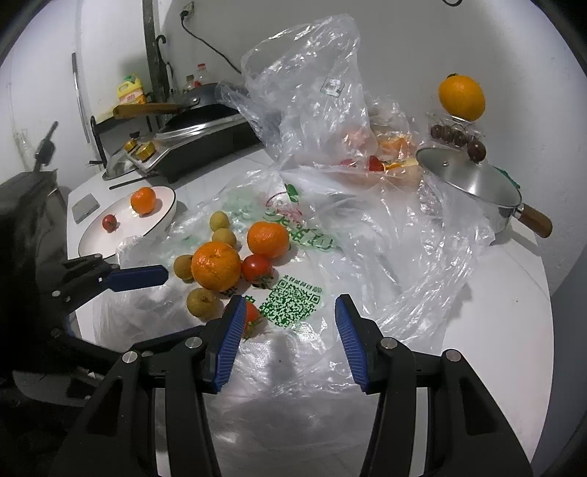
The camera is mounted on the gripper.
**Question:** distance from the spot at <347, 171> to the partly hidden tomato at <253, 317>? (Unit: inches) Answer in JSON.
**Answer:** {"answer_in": 5.7}

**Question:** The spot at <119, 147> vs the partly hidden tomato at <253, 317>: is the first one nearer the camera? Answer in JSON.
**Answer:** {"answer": false}

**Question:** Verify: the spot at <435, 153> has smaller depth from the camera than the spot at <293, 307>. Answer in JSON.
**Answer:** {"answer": false}

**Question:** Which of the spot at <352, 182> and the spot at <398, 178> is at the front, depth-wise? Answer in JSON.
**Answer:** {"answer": "spot at <398, 178>"}

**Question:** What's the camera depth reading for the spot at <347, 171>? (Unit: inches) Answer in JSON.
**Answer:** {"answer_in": 7.5}

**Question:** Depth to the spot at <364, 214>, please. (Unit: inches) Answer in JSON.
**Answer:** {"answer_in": 7.0}

